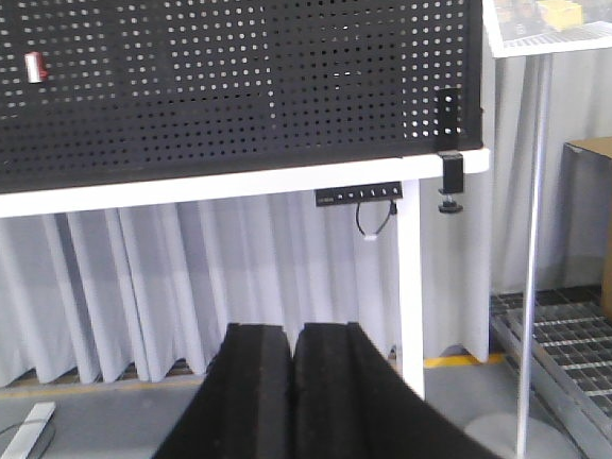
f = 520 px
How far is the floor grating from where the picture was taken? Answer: 1.415 m.
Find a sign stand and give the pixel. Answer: (532, 250)
